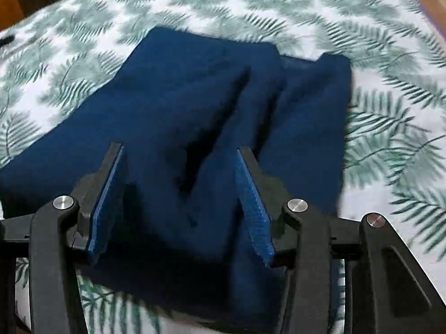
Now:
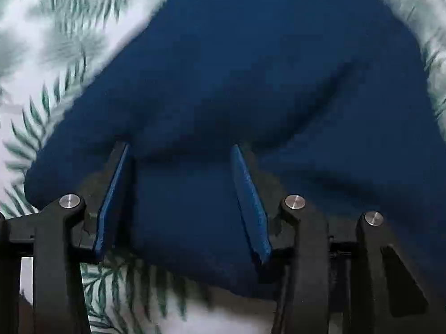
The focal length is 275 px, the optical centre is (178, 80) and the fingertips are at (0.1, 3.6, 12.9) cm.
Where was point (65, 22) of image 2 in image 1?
[70, 108]
